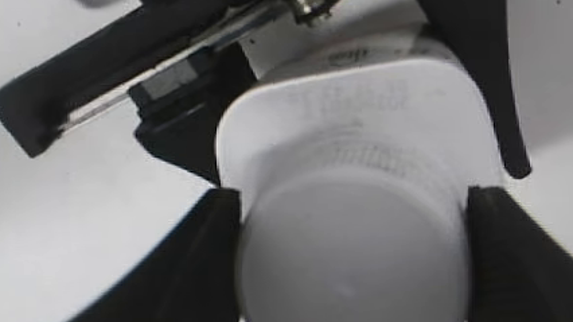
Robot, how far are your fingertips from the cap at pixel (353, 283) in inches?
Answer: Roughly 0.8 inches
